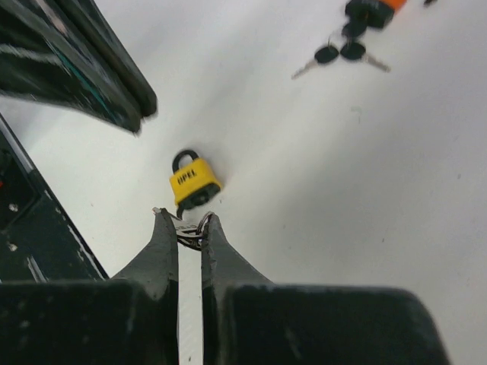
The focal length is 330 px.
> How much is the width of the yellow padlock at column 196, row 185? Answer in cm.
4.5
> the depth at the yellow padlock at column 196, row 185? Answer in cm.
32.8
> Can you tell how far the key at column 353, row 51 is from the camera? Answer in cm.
34.1
